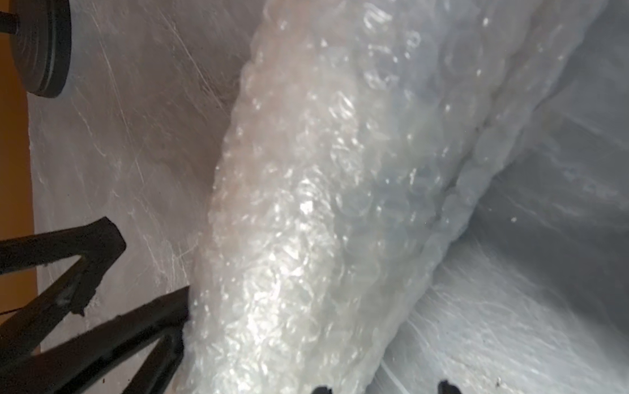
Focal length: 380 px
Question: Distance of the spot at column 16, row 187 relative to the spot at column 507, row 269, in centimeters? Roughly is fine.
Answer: It's about 55 cm.

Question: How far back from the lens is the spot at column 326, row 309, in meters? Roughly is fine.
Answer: The depth is 0.12 m.

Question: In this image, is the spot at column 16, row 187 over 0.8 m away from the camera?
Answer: Nope.

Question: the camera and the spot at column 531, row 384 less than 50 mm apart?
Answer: Nope.

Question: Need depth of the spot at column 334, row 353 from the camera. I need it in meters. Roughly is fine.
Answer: 0.13 m.

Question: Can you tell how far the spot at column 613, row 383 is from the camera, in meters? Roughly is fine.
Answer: Roughly 0.10 m from the viewpoint.

